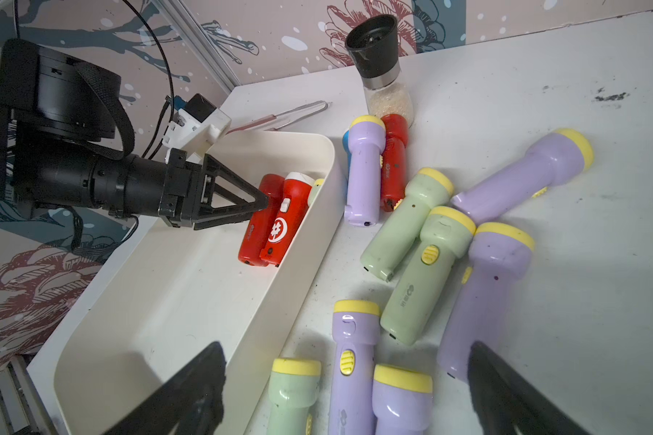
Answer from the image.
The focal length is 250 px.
**Question:** On which side of the gripper does the red flashlight near <298, 183> appear in the picture, right or left?
**Answer:** Left.

**Question:** To place the red flashlight near <298, 183> at the lilac flashlight near <356, 314>, would a person move it down or up in the picture?
**Answer:** Down.

**Question:** Is the red flashlight near <298, 183> closer to the camera than the lilac flashlight near <356, 314>? Answer closer if so, farther if not.
**Answer:** Farther.

